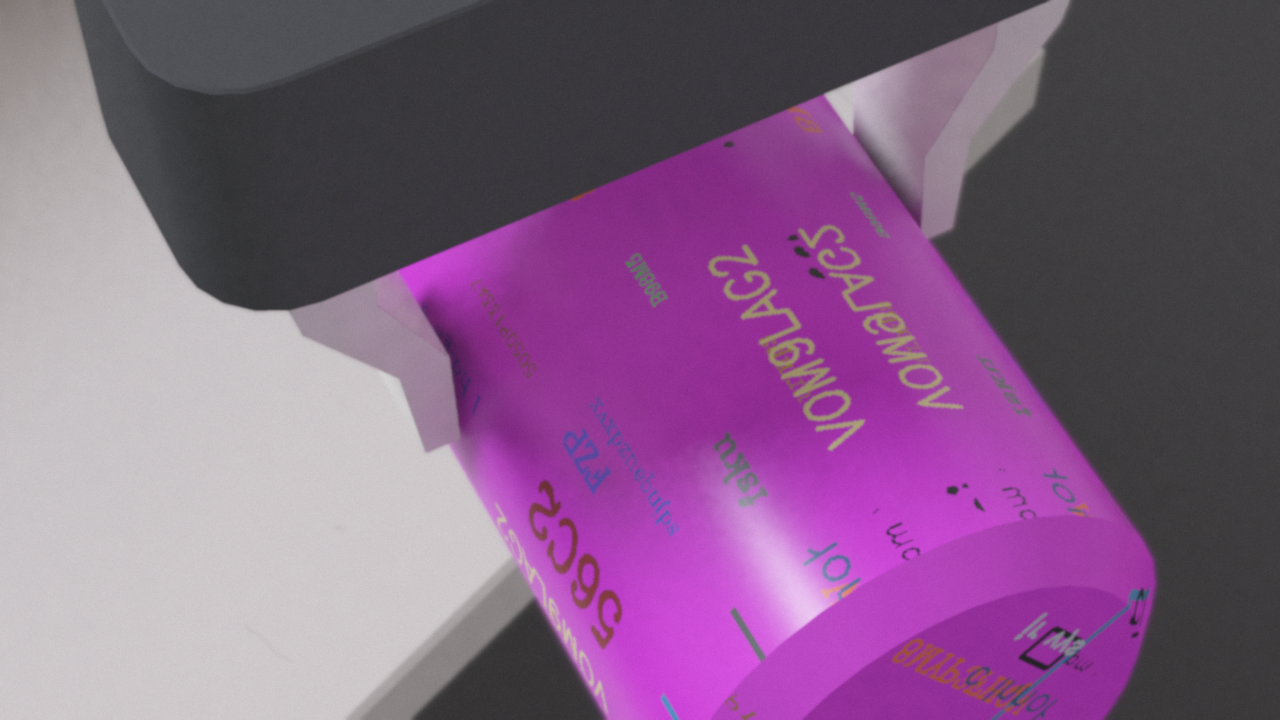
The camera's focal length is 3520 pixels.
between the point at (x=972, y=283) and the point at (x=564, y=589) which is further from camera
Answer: the point at (x=972, y=283)
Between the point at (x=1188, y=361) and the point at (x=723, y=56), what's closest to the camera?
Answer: the point at (x=723, y=56)
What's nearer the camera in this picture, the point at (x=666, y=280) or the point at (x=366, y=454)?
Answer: the point at (x=666, y=280)
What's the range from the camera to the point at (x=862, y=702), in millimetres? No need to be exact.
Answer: 419 mm
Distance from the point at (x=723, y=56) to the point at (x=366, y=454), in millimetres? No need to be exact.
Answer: 469 mm
